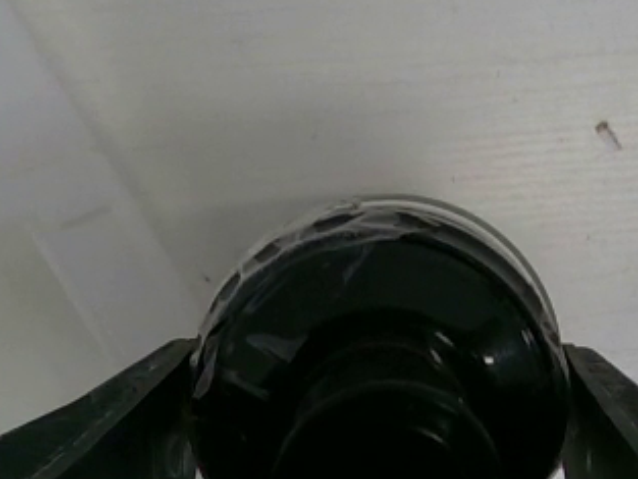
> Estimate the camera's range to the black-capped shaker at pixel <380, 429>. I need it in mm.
around 102 millimeters
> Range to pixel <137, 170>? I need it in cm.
around 24.7 centimeters
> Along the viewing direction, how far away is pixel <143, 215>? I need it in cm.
around 24.3 centimeters
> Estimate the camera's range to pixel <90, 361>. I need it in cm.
around 24.9 centimeters
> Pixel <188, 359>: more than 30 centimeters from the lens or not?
no
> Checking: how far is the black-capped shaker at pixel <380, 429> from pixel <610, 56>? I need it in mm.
around 167 millimeters
